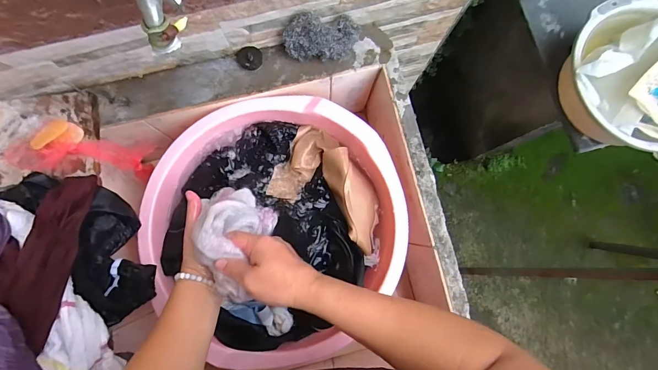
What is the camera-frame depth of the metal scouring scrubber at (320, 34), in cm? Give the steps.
Edges: (282, 35), (359, 36)
Actual size parallel to the image plane ~ 11.9 cm
Apparent size = sqrt((359 - 282)**2 + (36 - 35)**2) = 77 px
Focal length ~ 350 px
Distance = focal length * actual size / apparent size = 350 * 11.9 / 77 = 54.1 cm
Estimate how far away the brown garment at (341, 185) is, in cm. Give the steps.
Edges: (268, 182), (373, 247)
Actual size parallel to the image plane ~ 20.4 cm
Apparent size = sqrt((373 - 268)**2 + (247 - 182)**2) = 123 px
Distance = focal length * actual size / apparent size = 350 * 20.4 / 123 = 58.0 cm
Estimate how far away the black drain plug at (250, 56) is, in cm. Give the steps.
Edges: (235, 58), (262, 58)
Actual size parallel to the image plane ~ 4.4 cm
Apparent size = 262 - 235 = 27 px
Distance = focal length * actual size / apparent size = 350 * 4.4 / 27 = 57.0 cm
